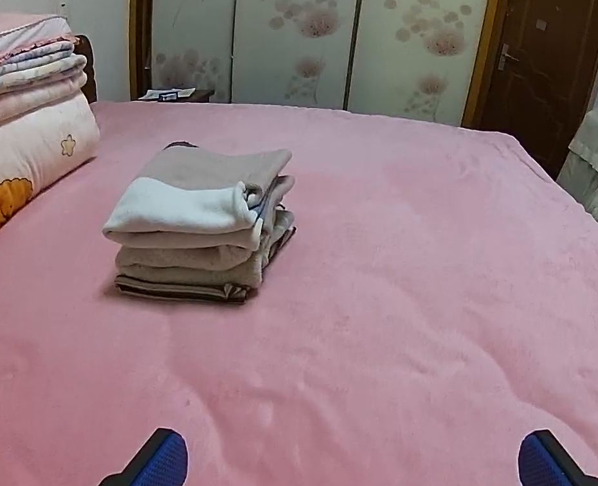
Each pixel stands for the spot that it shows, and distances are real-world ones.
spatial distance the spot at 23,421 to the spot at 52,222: 1.8 feet
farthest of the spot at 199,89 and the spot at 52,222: The spot at 199,89
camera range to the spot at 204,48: 7.4 feet
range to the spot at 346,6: 6.5 feet
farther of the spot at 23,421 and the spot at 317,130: The spot at 317,130
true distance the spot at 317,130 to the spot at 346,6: 3.8 feet
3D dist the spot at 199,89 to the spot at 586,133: 7.5 feet
